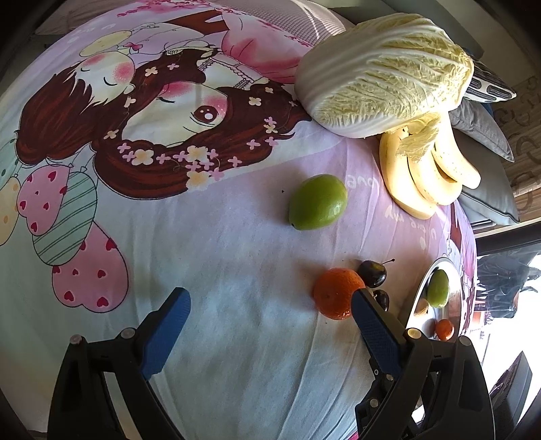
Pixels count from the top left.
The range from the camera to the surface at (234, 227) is 143 millimeters.
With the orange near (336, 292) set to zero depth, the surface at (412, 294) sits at 65 millimeters.
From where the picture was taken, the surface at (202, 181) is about 140 millimeters away.
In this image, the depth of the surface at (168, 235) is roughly 125 millimeters.
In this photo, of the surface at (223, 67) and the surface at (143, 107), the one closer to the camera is the surface at (143, 107).
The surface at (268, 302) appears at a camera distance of 143 millimeters.
